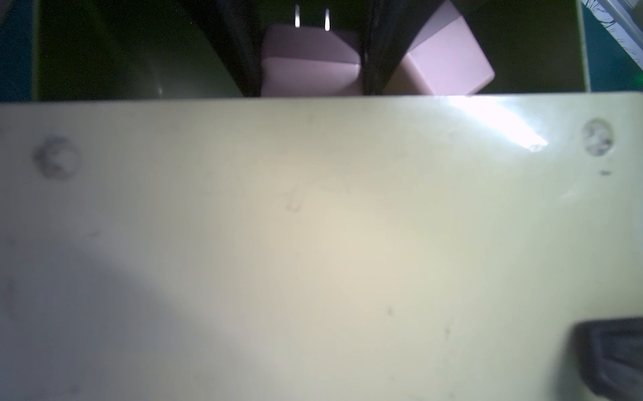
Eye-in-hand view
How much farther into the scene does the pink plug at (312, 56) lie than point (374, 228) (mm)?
about 25 mm
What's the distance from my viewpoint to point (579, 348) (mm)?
about 62 mm
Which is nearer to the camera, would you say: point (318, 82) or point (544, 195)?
point (544, 195)
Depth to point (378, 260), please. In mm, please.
about 61 mm
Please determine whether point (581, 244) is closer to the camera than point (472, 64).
yes
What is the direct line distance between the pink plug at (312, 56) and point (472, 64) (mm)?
about 75 mm
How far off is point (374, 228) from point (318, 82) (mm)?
about 60 mm
